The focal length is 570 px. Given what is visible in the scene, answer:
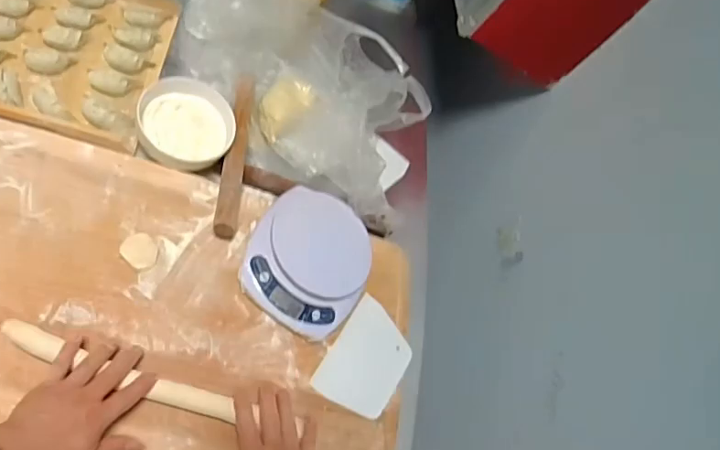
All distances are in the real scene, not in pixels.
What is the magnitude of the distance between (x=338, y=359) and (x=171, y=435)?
0.758 feet

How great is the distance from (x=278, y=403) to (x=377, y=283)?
232mm

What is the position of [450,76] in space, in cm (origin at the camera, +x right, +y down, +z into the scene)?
(22.7, -33.7, 127.5)

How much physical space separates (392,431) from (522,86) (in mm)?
774

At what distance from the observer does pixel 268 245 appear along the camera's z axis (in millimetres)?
674

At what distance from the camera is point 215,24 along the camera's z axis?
0.77m

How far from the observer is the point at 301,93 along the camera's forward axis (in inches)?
32.28

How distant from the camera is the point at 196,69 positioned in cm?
79.1

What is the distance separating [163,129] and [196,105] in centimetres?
6.0

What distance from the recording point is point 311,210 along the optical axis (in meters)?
0.72

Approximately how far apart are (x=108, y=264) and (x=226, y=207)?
15.2 cm

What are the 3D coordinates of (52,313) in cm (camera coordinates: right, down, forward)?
(-32.1, 9.3, 52.5)

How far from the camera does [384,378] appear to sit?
719mm

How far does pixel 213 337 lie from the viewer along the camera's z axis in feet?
2.03

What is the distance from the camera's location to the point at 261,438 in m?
0.56

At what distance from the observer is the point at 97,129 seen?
0.64 meters

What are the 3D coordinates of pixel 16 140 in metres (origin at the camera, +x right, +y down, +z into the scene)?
(-0.399, -0.110, 0.576)
